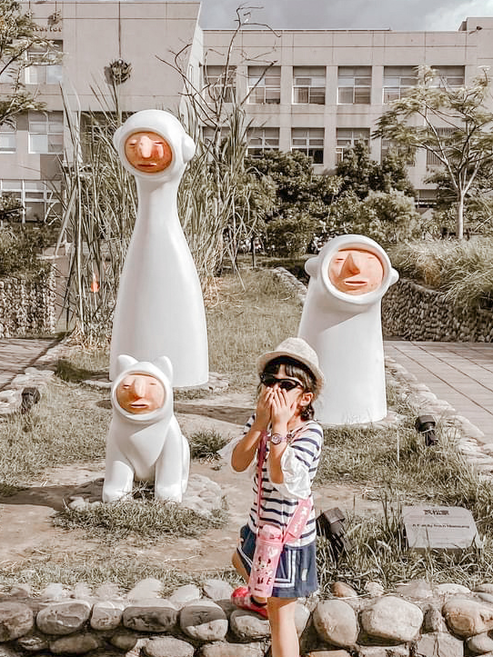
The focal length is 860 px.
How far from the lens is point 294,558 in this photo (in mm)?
2612

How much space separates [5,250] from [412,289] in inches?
290

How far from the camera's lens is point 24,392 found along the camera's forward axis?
5771mm

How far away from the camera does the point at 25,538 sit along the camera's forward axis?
3802 millimetres

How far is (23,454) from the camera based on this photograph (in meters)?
4.87

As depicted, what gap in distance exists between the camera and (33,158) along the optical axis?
3259 centimetres

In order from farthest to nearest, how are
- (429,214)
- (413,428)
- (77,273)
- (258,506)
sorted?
(429,214)
(77,273)
(413,428)
(258,506)

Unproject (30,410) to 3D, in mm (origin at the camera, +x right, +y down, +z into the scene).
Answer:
(-1426, 540, 5693)

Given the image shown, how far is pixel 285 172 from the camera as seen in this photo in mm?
30326

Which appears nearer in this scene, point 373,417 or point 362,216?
point 373,417

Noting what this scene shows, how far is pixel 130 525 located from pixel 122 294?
2667 mm

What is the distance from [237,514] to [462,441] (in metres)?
1.75

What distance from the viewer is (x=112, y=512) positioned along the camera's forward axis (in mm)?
3929

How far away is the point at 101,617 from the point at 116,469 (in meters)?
1.26

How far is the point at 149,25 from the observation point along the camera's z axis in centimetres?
3141

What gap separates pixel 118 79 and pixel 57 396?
11.4 ft

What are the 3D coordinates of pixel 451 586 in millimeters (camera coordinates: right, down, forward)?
(739, 930, 3090)

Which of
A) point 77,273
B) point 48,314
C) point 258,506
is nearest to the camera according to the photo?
point 258,506

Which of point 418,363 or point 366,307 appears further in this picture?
point 418,363

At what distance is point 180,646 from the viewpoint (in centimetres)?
291

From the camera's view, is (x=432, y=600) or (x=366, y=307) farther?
(x=366, y=307)

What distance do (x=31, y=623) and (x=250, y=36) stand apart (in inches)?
1321

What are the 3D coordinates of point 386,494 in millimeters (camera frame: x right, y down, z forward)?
(617, 735, 3788)
